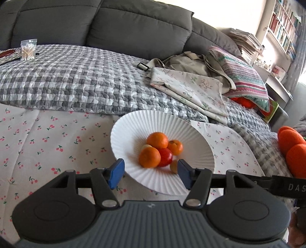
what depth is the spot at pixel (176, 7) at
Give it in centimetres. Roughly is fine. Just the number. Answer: 68
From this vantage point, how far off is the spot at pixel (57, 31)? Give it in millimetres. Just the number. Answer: 528
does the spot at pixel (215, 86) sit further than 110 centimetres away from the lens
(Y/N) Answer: N
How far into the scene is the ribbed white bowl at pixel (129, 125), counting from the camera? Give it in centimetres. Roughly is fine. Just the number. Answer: 29
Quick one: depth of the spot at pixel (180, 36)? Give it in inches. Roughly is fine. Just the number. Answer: 29
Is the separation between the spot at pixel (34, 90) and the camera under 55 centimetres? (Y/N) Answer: Y
